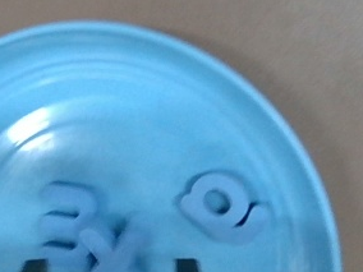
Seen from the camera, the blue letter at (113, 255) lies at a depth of 21.0 cm.
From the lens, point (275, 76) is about 21.0 cm away.
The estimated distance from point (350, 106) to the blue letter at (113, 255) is 11.6 cm.
